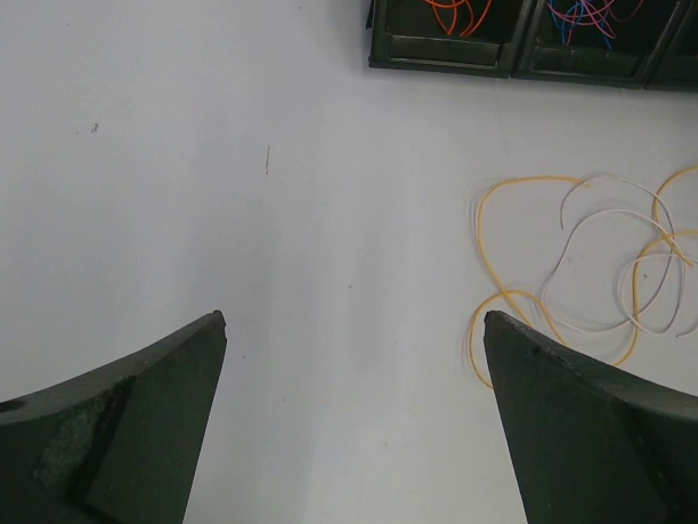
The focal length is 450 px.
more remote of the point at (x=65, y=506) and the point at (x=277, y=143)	the point at (x=277, y=143)
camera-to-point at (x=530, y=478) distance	110 millimetres
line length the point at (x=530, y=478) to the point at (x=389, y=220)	273 millimetres
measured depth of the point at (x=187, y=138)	365 millimetres
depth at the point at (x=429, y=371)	348 millimetres
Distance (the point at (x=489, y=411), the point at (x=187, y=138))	327 millimetres
